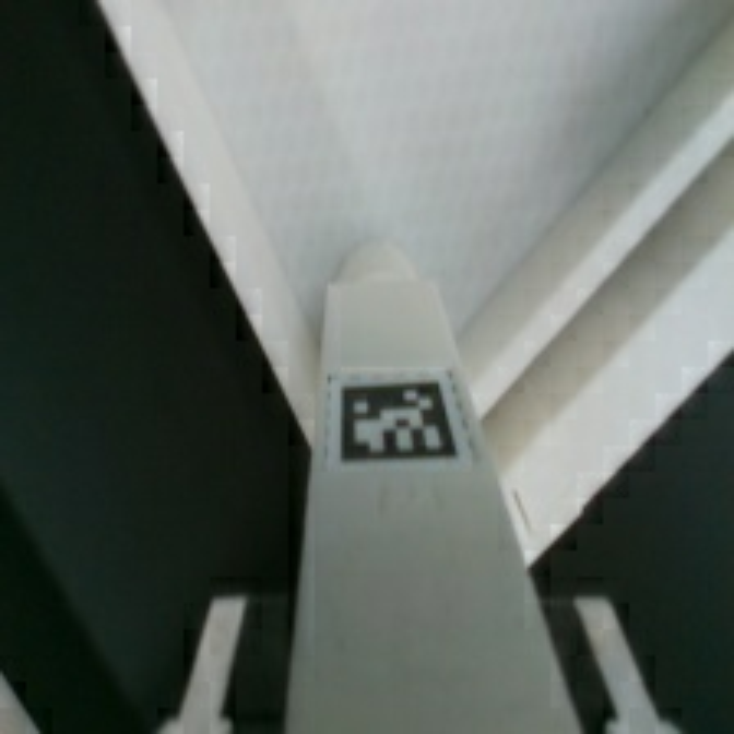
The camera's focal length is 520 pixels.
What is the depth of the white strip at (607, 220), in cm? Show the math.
True size ≈ 1.9 cm
Opposite edges: (584, 200), (634, 243)
Size in pixels = sqrt((634 - 584)^2 + (243 - 200)^2) = 66 px
Distance = focal length * true size / size in pixels = 520 * 1.9 / 66 = 15.0 cm
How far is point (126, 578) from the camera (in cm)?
19.4
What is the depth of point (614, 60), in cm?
16.1
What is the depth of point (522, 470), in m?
0.161
